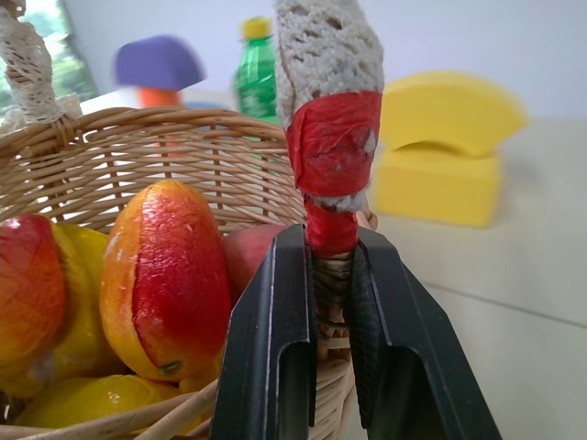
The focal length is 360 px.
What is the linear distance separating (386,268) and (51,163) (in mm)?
207

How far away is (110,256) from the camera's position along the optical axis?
0.480 ft

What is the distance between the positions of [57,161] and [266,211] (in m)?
0.124

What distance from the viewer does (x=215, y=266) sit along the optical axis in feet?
0.486

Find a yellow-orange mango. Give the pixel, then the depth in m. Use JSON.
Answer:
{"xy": [161, 274], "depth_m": 0.133}

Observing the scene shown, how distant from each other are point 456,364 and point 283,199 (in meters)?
0.172

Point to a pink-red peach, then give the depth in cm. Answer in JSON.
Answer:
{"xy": [249, 257], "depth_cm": 16.7}

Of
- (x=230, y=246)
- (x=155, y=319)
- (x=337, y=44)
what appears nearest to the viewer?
(x=337, y=44)

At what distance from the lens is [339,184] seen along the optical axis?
6.7 cm

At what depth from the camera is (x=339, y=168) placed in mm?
66

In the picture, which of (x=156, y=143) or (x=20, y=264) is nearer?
(x=20, y=264)

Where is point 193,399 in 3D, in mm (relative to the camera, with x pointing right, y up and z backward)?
(-21, -40, -79)

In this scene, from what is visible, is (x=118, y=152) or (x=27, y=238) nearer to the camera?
(x=27, y=238)

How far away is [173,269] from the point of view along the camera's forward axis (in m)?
0.135

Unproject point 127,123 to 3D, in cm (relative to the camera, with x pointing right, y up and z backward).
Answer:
(-9.6, 5.7, -21.5)

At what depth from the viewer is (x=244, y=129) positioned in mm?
220

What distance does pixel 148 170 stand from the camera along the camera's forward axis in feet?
0.753

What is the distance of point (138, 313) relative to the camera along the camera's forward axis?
12.7 centimetres

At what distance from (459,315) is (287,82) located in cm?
21.0
